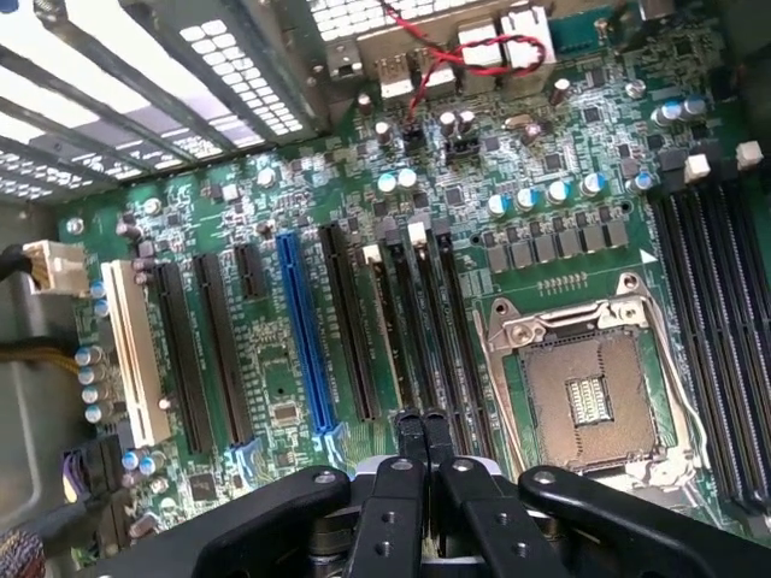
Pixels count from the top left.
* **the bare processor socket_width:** 0.048 meters.
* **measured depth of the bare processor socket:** 0.205 meters.
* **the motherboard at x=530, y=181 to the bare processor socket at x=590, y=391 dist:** 0.096 meters.
